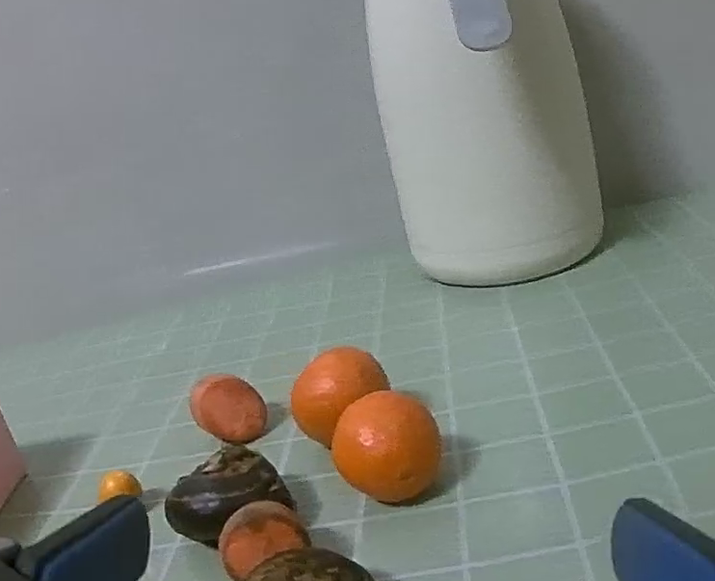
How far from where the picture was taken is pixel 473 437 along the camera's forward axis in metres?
0.281

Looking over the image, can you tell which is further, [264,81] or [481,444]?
[264,81]

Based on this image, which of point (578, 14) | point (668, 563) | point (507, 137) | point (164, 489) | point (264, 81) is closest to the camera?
point (668, 563)

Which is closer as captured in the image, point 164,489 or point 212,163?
point 164,489

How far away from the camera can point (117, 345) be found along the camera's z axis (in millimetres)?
500

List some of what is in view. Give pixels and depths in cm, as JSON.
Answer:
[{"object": "cream thermos jug", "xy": [488, 86], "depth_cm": 37.8}]

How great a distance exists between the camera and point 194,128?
0.545 m

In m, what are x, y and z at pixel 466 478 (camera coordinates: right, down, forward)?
(0.040, 0.069, 0.256)

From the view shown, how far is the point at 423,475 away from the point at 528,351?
0.117 meters

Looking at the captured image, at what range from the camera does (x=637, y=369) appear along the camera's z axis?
0.295 meters

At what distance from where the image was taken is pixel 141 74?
0.536 metres

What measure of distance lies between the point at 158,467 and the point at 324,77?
0.323 m

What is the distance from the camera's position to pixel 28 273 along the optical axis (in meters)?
0.602

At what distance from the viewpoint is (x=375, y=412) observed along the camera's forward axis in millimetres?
245

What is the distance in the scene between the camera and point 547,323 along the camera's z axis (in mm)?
362

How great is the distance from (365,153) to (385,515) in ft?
1.131

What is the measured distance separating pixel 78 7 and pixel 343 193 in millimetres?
269

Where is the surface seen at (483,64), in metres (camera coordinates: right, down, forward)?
(0.067, -0.124, 0.374)
